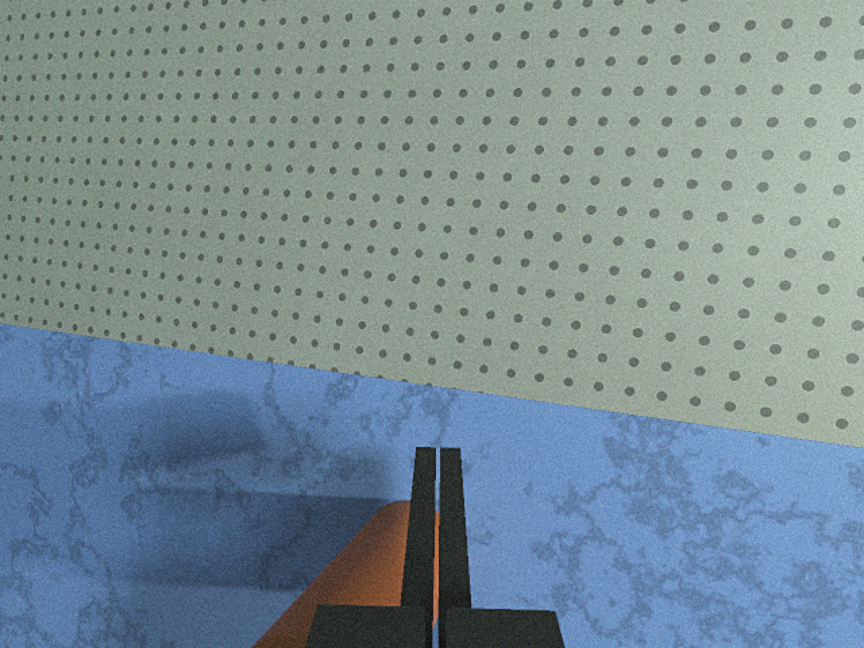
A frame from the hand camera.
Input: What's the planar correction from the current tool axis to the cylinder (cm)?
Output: left by 2.2 / down by 2.8
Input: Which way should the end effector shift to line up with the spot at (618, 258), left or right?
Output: right
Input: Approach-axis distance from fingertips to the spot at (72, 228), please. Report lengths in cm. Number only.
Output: 11.9
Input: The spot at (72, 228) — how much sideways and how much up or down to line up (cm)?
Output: left by 17.6 / up by 5.2
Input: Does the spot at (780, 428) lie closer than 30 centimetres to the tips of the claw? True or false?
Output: True.
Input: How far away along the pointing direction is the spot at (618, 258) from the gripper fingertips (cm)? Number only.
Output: 5.5
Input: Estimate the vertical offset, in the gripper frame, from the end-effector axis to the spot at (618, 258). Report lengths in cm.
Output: up by 4.9
